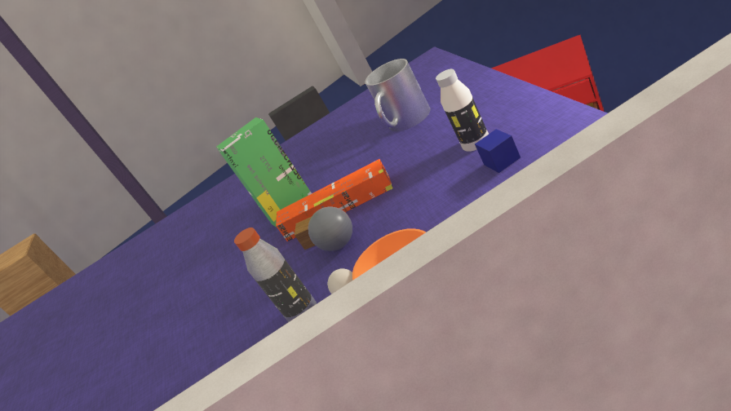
the box near (337, 196) behind the point at (568, 242) (depth): 698 millimeters
camera depth of the mug near (397, 95): 1091 millimeters
distant one of the point at (68, 292), the cube near (498, 150): The point at (68, 292)
the point at (589, 339) distance from lens: 311 millimeters
distance the point at (68, 292) to the bottle near (274, 275): 732 millimeters
